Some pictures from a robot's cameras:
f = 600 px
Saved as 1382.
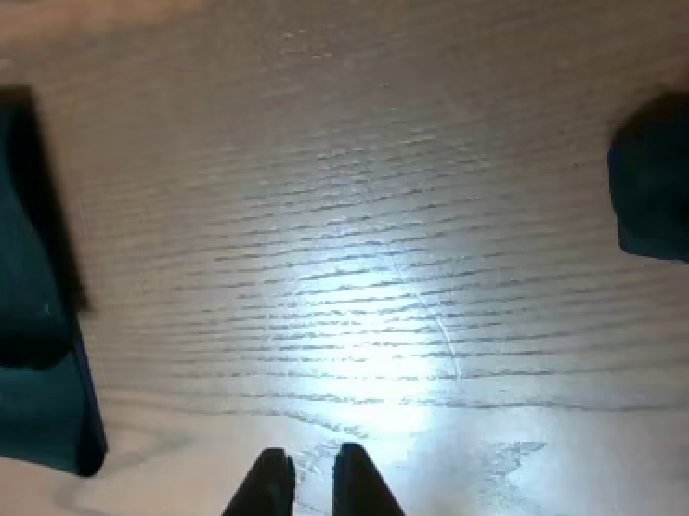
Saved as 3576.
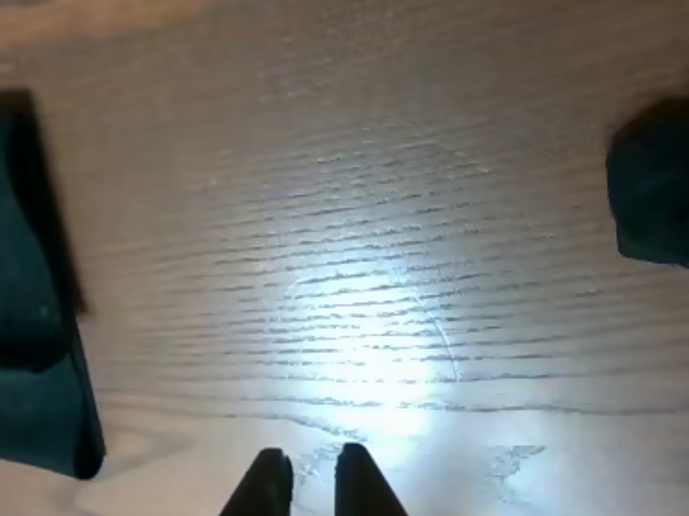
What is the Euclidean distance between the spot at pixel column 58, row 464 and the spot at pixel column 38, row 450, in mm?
13

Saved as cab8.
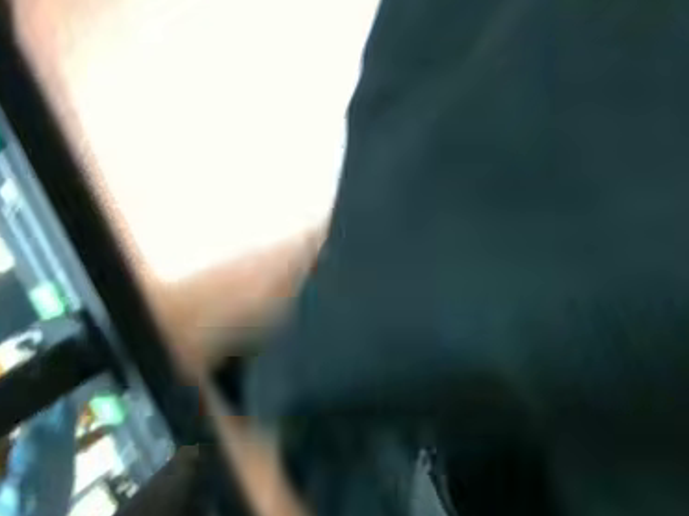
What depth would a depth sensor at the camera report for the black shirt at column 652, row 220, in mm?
113

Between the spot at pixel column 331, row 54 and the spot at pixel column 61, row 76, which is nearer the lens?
spot at pixel column 331, row 54

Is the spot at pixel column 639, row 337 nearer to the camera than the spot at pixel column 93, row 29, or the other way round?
spot at pixel column 639, row 337

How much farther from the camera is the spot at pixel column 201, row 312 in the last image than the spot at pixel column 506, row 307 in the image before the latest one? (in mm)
37

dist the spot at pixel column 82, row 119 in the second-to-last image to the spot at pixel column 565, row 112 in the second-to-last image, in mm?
179

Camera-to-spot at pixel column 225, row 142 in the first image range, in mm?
225

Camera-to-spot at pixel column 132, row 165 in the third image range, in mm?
241

